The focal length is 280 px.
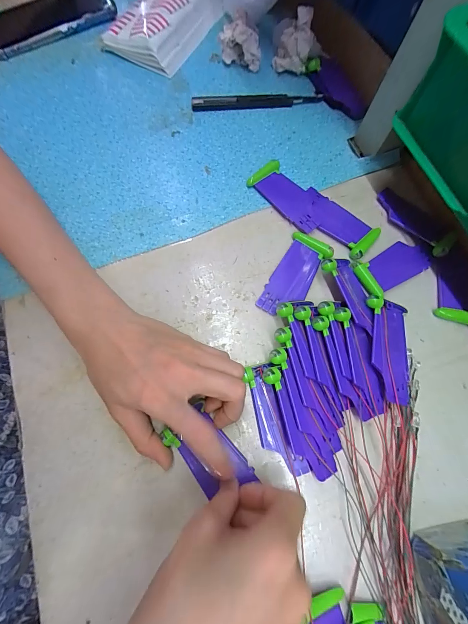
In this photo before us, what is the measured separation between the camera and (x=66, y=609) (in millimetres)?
200

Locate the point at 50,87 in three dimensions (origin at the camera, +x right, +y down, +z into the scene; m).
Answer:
(-0.221, -0.272, 0.331)

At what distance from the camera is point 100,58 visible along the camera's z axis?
35.0 centimetres

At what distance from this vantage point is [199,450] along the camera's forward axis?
185 millimetres

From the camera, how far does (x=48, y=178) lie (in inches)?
11.68

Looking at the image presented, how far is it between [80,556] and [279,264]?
280 millimetres

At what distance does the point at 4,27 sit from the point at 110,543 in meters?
0.591

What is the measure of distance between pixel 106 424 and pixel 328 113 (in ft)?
1.362

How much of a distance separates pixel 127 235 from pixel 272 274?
15.1cm

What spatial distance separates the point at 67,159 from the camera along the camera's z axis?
0.999 feet

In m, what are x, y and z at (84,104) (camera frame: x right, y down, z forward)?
(-0.178, -0.249, 0.327)

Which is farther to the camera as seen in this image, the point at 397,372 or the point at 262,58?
the point at 262,58

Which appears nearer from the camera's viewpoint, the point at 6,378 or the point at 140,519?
the point at 140,519

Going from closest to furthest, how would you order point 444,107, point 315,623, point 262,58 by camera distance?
point 315,623 → point 444,107 → point 262,58

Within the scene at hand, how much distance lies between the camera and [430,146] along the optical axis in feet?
0.808

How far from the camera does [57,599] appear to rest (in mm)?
201

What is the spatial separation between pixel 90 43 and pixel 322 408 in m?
0.515

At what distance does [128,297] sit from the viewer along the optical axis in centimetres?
26.3

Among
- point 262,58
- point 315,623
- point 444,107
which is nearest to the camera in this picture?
point 315,623

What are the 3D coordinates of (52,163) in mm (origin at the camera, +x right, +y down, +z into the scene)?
(-198, -163, 303)

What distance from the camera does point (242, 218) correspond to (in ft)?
0.956

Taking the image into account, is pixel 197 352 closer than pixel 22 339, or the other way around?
pixel 197 352

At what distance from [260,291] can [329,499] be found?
0.179 m
